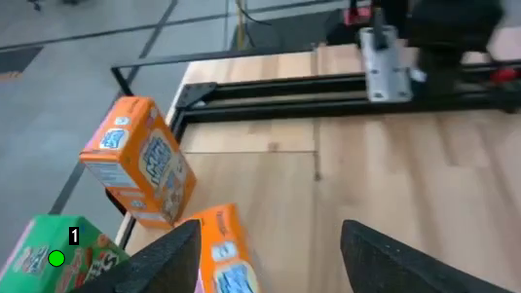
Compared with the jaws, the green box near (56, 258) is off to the left.
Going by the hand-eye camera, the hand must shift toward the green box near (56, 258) down.
